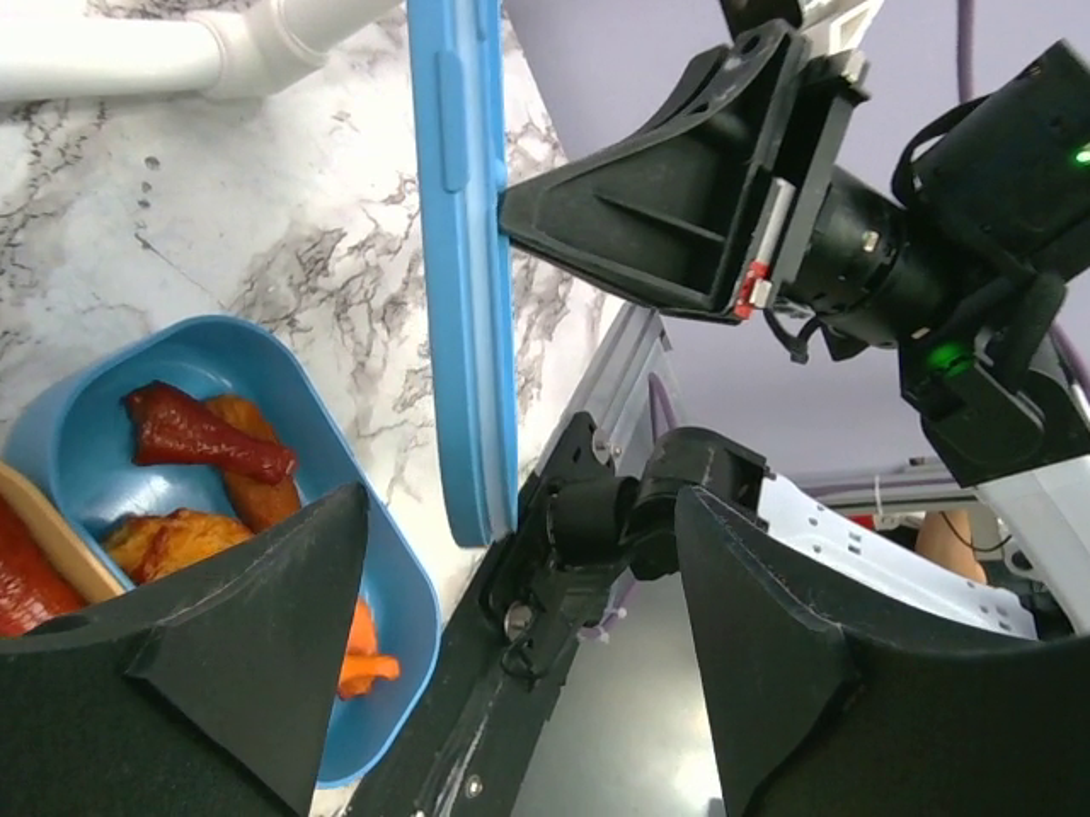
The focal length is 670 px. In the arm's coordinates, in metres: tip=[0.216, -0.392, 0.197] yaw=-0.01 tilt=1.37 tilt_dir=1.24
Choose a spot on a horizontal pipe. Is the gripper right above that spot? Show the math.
Horizontal pipe: pixel (55, 58)
Going straight down, the gripper lands at: (163, 546)
Error right in the picture: about -0.064 m
Error up in the picture: about 0.156 m
Picture right, in the arm's axes = (cos(yaw), sin(yaw)) = (cos(-0.01), sin(-0.01)) = (1.000, -0.010)
Picture up, in the arm's axes = (-sin(yaw), cos(yaw)) = (0.010, 1.000)
Move = error right * picture right + error up * picture up = -0.064 * (1.000, -0.010) + 0.156 * (0.010, 1.000) = (-0.062, 0.157) m
Target = tip + move = (0.216, -0.392) + (-0.062, 0.157) = (0.154, -0.235) m
Length of the move = sqrt((-0.062)^2 + 0.157^2) = 0.169 m
Lined up (within 0.02 m)? 0.169 >= 0.02, so no
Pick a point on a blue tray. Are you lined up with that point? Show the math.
Blue tray: pixel (455, 46)
Going straight down, the gripper lands at: (163, 546)
Error right in the picture: about -0.053 m, ignoring height (the point only appears right of the landing spot because of the viewpoint)
Error up in the picture: about 0.070 m
Picture right, in the arm's axes = (cos(yaw), sin(yaw)) = (cos(-0.01), sin(-0.01)) = (1.000, -0.010)
Picture up, in the arm's axes = (-sin(yaw), cos(yaw)) = (0.010, 1.000)
Move = error right * picture right + error up * picture up = -0.053 * (1.000, -0.010) + 0.070 * (0.010, 1.000) = (-0.052, 0.071) m
Target = tip + move = (0.216, -0.392) + (-0.052, 0.071) = (0.164, -0.321) m
Length of the move = sqrt((-0.052)^2 + 0.071^2) = 0.088 m
Lined up (within 0.02 m)? 0.088 >= 0.02, so no
